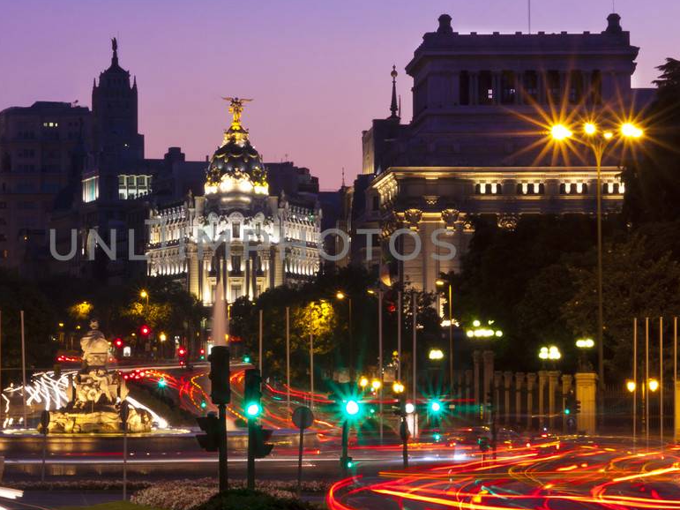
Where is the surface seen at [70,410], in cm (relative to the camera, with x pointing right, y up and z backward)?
(-1115, -644, -7107)

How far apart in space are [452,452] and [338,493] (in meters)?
20.2

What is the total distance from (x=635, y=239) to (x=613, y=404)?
8154 mm

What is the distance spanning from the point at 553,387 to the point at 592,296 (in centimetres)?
468

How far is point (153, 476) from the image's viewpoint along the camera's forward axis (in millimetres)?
47350

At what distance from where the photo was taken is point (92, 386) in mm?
71421

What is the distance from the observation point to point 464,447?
2515 inches

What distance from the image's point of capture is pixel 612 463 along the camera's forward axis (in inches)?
2023

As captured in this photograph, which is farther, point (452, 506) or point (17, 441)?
point (17, 441)

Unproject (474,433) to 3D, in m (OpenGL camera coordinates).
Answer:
(5.50, -7.30, -71.14)

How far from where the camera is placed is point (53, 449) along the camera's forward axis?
6124cm

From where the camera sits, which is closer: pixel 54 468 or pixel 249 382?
pixel 249 382

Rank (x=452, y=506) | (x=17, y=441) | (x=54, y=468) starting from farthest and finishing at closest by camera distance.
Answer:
(x=17, y=441), (x=54, y=468), (x=452, y=506)

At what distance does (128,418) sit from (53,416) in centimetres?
310

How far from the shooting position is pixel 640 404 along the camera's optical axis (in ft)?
237

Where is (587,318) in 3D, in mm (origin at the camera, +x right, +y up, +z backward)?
(11167, -2884, -78781)

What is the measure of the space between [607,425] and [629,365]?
565 cm

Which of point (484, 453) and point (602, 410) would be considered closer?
point (484, 453)

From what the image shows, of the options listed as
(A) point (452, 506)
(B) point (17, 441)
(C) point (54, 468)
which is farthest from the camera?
(B) point (17, 441)

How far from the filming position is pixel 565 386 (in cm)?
7674

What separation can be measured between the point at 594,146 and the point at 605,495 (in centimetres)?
2233

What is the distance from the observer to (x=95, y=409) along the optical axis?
70.8m

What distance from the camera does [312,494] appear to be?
40.9 m
